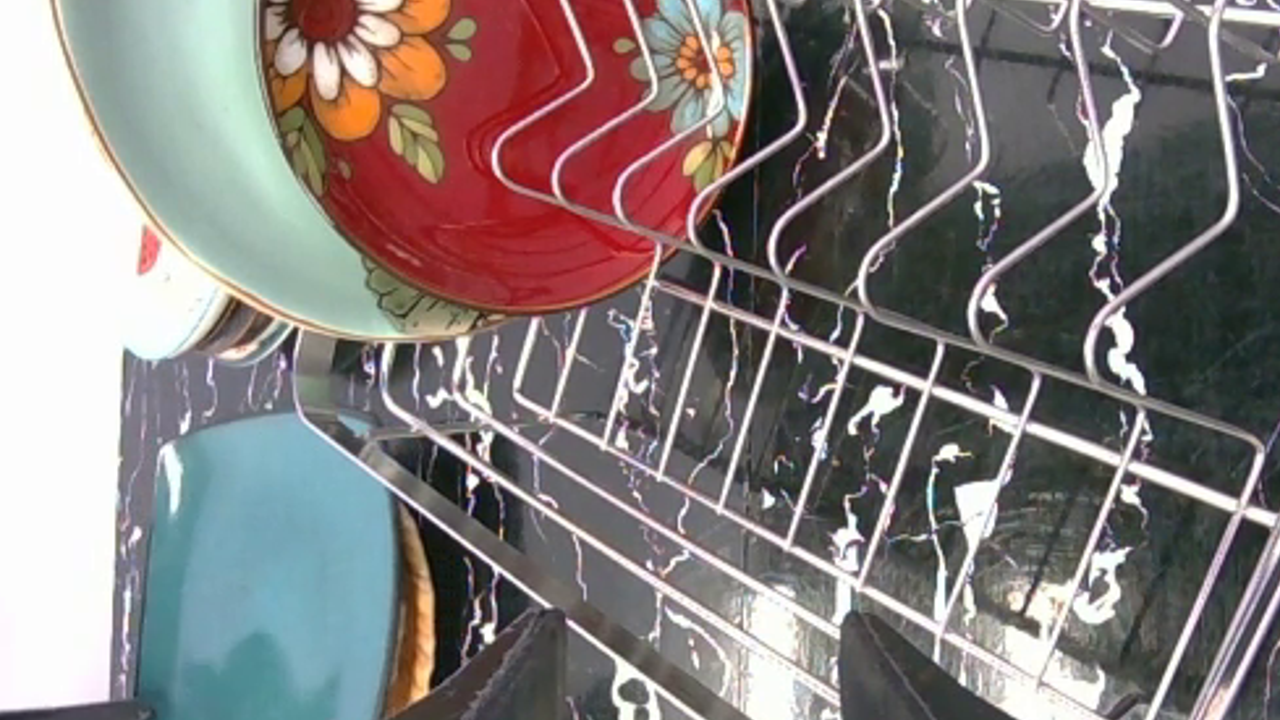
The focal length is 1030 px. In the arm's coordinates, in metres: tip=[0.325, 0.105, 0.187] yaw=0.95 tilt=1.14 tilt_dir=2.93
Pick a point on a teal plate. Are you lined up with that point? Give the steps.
Teal plate: pixel (273, 545)
Going straight down, the gripper lands at: (1120, 619)
Gap right in the picture ≈ -0.386 m
Gap up in the picture ≈ 0.036 m
Picture right, in the arm's axes = (cos(yaw), sin(yaw)) = (cos(0.95), sin(0.95)) = (0.582, 0.813)
Picture up, in the arm's axes = (-sin(yaw), cos(yaw)) = (-0.813, 0.582)
Move = gap right × picture right + gap up × picture up = -0.386 × (0.582, 0.813) + 0.036 × (-0.813, 0.582) = (-0.254, -0.293) m
New position = tip + move = (0.325, 0.105) + (-0.254, -0.293) = (0.071, -0.188) m
Length of the move = √((-0.254)² + (-0.293)²) = 0.388 m
Lined up (within 0.02 m)? 0.388 ≥ 0.02, so no
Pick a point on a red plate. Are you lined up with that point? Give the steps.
Red plate: pixel (414, 27)
Going straight down, the gripper lands at: (1120, 619)
Gap right in the picture ≈ -0.162 m
Gap up in the picture ≈ 0.182 m
Picture right, in the arm's axes = (cos(yaw), sin(yaw)) = (cos(0.95), sin(0.95)) = (0.582, 0.813)
Picture up, in the arm's axes = (-sin(yaw), cos(yaw)) = (-0.813, 0.582)
Move = gap right × picture right + gap up × picture up = -0.162 × (0.582, 0.813) + 0.182 × (-0.813, 0.582) = (-0.242, -0.026) m
New position = tip + move = (0.325, 0.105) + (-0.242, -0.026) = (0.083, 0.079) m
Length of the move = √((-0.242)² + (-0.026)²) = 0.243 m
Lined up (within 0.02 m)? 0.243 ≥ 0.02, so no
